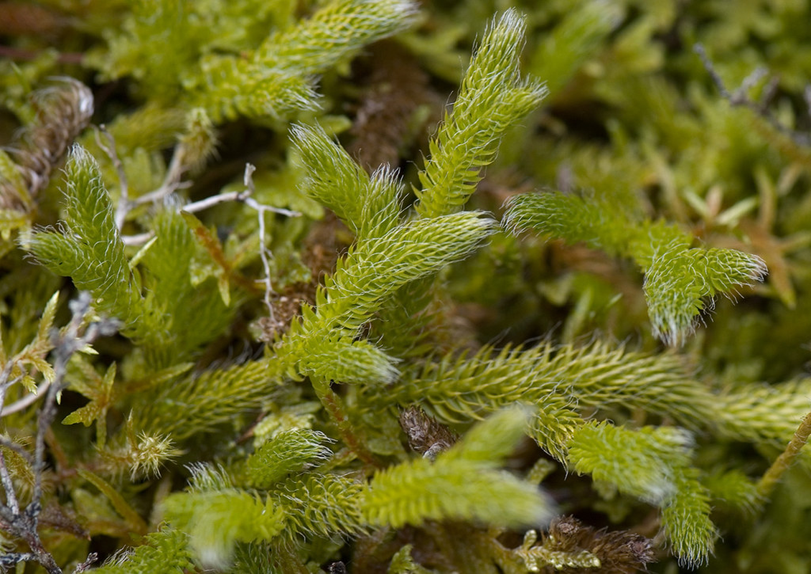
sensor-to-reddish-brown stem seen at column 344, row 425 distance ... 15.3cm
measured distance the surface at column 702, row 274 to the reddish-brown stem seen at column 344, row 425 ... 5.8cm
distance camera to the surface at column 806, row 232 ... 19.9cm
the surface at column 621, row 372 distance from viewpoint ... 16.3cm
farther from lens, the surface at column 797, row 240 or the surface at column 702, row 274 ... the surface at column 797, row 240
